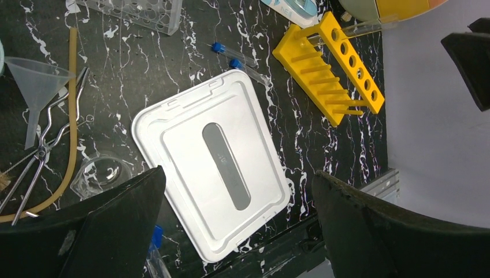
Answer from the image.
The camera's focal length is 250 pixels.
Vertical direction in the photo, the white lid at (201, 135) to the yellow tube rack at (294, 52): up.
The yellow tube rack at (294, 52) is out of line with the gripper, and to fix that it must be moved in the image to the left.
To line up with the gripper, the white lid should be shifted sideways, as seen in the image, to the right.
